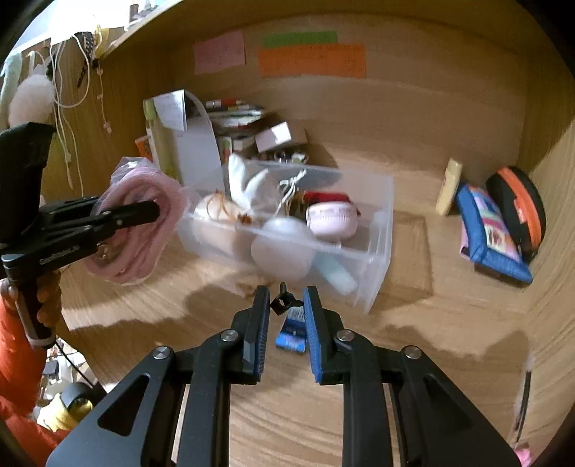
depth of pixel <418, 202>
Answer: about 35.2 centimetres
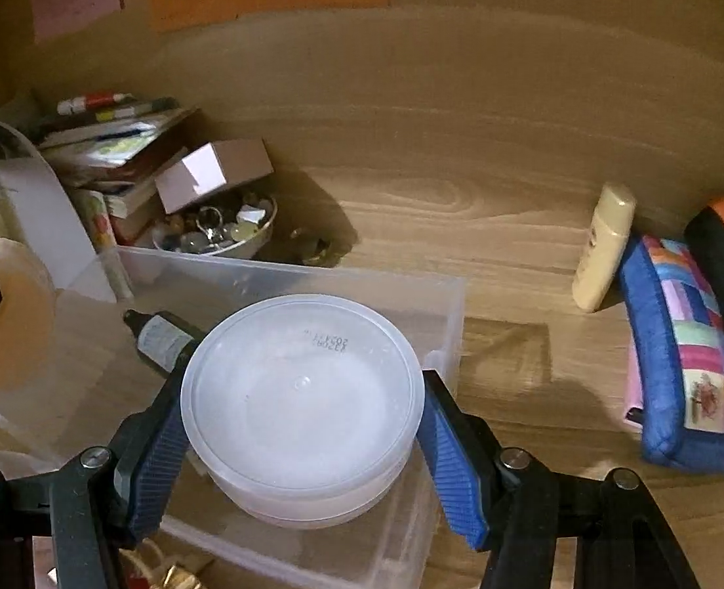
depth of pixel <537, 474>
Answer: about 7.2 centimetres
